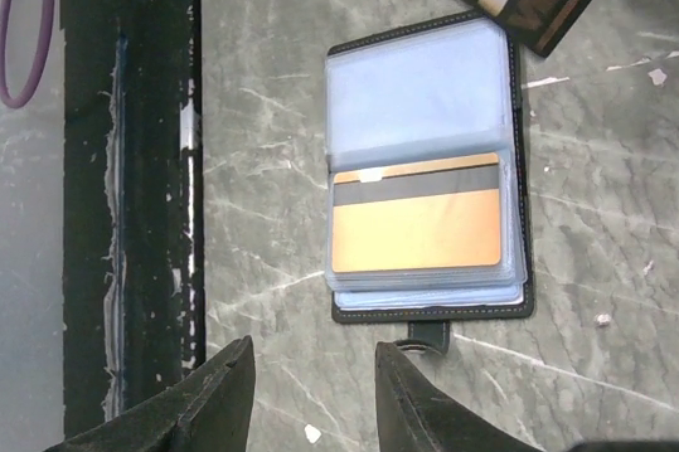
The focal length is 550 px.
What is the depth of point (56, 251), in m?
0.400
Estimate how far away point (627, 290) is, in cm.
24.3
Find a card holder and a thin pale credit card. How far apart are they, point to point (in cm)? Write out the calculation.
Card holder: at (454, 131), depth ≈ 26.6 cm
Thin pale credit card: at (417, 209), depth ≈ 27.0 cm
Gap in the image plane ≈ 4.1 cm
Depth gap = 27.0 − 26.6 = 0.4 cm
Straight-line distance = √(gap in the image plane² + depth gap²) = √(4.1² + 0.4²) = 4.1 cm
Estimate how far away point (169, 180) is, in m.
0.363
